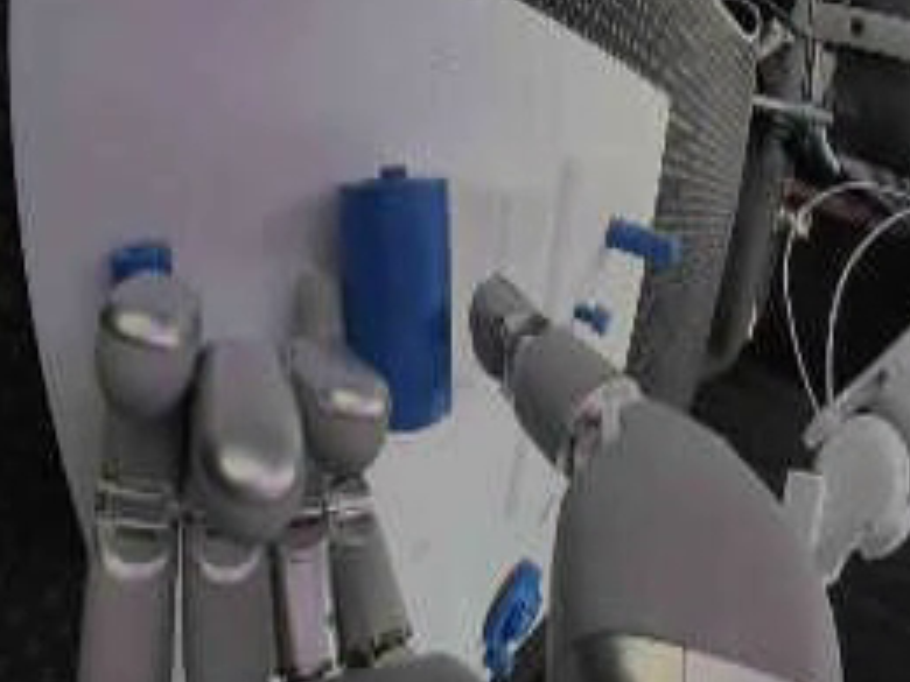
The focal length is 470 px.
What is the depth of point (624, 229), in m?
0.25
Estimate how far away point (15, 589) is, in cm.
10.2
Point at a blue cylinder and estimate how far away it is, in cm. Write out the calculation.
Position in the image: (393, 229)
Opposite edges: (344, 299), (449, 299)
Size in the image = 449 - 344 = 105 px
Actual size ≈ 3.0 cm
Depth = focal length · actual size / size in the image = 470 · 3.0 / 105 = 13.4 cm
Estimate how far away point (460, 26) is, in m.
0.15
